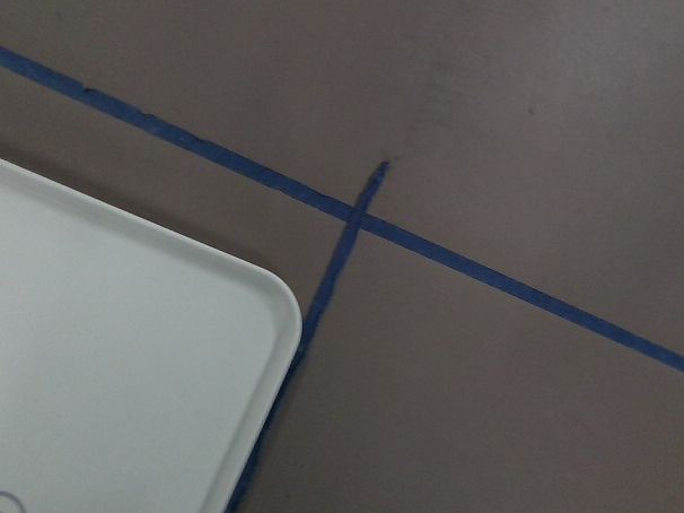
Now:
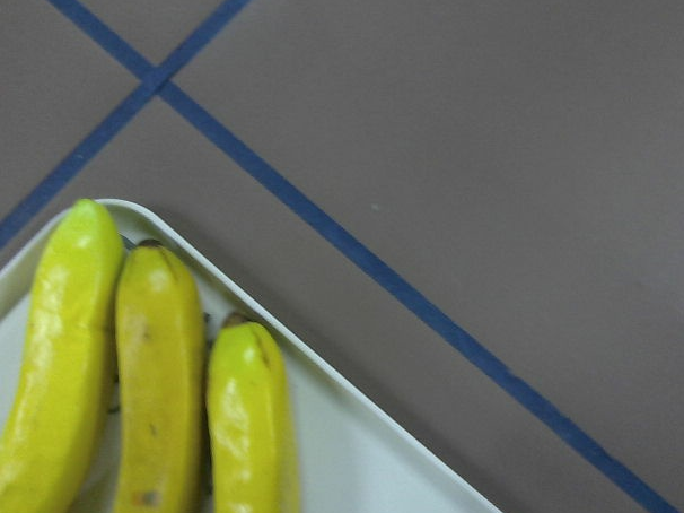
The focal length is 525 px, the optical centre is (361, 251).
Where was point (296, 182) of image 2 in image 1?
out of view
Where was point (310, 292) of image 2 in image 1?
out of view
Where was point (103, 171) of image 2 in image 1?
out of view
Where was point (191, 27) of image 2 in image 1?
out of view
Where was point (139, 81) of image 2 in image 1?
out of view
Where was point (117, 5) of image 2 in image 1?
out of view
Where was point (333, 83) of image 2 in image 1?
out of view
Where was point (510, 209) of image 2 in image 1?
out of view
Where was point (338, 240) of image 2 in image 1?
out of view
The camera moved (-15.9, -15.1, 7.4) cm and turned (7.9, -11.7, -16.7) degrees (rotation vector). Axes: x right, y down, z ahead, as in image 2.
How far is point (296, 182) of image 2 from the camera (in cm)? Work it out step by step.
Match in image 1: out of view, so can't triangulate
Depth ≈ 25.3 cm
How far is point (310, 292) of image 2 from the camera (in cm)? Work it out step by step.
Match in image 1: out of view, so can't triangulate
Depth ≈ 24.7 cm
